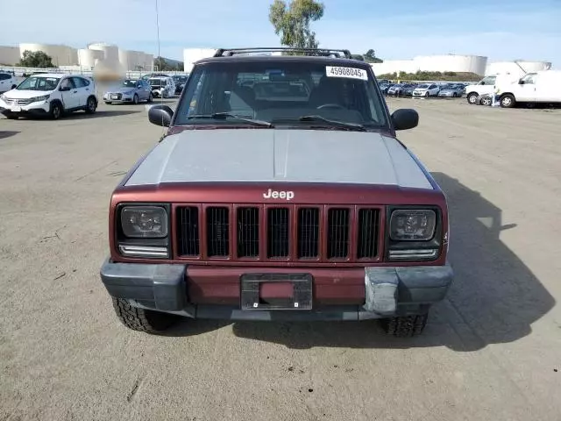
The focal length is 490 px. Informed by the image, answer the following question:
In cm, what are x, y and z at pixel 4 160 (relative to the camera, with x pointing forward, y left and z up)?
(958, 544, 98)

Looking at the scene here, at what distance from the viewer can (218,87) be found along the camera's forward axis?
13.7 ft

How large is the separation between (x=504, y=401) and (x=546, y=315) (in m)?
1.30

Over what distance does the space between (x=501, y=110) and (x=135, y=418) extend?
28.4 meters

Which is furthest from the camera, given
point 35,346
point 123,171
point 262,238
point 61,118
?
point 61,118

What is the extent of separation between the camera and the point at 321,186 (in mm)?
2695

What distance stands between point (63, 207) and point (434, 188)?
5.22m

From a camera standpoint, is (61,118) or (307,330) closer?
(307,330)

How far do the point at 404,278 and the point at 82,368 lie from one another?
201 centimetres

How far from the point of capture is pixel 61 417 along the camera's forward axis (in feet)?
8.43

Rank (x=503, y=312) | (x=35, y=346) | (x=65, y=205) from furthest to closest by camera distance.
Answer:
(x=65, y=205) → (x=503, y=312) → (x=35, y=346)

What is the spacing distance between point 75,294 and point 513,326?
11.2 ft

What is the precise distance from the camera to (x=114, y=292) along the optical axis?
2.77 meters

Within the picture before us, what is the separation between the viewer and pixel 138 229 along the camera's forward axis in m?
2.81

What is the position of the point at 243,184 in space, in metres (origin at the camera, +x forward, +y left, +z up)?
(2.71, 0.21, 0.14)

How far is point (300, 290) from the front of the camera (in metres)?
2.70

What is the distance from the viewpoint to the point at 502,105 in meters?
30.6

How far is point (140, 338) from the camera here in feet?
11.0

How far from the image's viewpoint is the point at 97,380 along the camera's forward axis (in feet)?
9.44

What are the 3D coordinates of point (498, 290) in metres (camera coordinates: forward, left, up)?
(4.14, -1.86, -0.68)

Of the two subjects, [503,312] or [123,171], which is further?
[123,171]

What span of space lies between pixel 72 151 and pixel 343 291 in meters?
9.88
